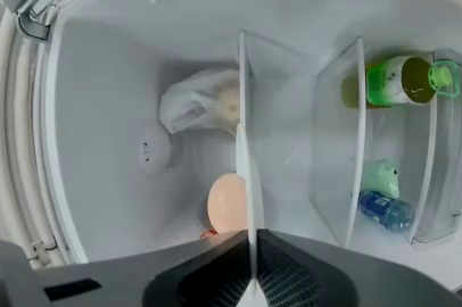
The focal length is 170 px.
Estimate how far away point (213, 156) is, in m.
0.560
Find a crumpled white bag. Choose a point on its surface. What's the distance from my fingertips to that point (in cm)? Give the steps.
Where the fingertips would meet: pixel (244, 232), depth ≈ 10.7 cm
Crumpled white bag: pixel (195, 102), depth ≈ 35.7 cm
Forward = object depth - fingertip depth = 35.7 - 10.7 = 25.0 cm
Right of the fingertips ≈ -12.4 cm
Down from the fingertips ≈ -16.1 cm
Total distance = √(forward² + right² + down²) = √(25.0² + (-12.4)² + (-16.1)²) = 32.2 cm
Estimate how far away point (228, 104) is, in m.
0.366
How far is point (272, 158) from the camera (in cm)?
56.3
